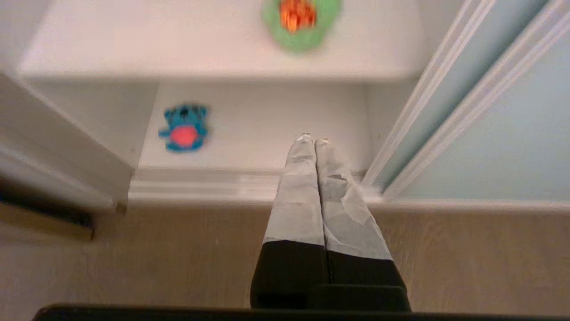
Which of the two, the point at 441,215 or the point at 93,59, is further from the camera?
the point at 441,215

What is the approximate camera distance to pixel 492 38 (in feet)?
1.205

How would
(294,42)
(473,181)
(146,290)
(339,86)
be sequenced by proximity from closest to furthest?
(294,42) < (473,181) < (146,290) < (339,86)

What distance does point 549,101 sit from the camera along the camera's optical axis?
42.8 centimetres

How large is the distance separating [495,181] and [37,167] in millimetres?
1110

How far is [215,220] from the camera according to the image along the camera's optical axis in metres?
0.960

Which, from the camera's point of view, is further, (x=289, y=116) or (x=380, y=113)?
(x=289, y=116)

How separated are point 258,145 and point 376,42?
21.30 inches

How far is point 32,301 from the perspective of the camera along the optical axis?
86.8 cm

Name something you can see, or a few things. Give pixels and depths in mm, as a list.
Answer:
- blue plush (184, 128): 917 mm

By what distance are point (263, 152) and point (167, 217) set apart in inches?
15.47

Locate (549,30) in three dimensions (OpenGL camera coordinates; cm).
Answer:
(28.9, 14.4, -31.3)

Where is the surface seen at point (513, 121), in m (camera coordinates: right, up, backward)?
(0.383, 0.068, -0.479)

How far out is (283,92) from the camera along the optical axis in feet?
3.464

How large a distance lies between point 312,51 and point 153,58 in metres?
0.293

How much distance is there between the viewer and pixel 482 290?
2.814 feet

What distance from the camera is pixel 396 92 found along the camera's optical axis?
2.177ft

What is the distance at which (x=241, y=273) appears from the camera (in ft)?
2.917
